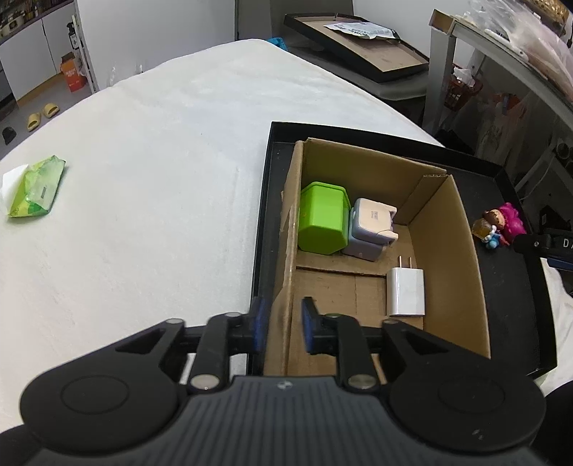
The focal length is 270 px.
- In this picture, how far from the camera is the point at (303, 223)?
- 9.1 inches or so.
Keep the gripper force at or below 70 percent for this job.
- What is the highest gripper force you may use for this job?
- I may use up to 70 percent gripper force.
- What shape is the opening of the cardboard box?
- It is roughly rectangular.
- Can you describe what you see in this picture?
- My gripper is above a white table where a cardboard box holding a green block, a pale block-like item and a white plug adapter sits on a black tray, with small colourful toys beside the box.
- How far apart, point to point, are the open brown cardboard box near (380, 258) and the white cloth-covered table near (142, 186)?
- About 11.6 inches, straight-line.
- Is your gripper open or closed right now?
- My gripper is open, with a gap between its two fingers.
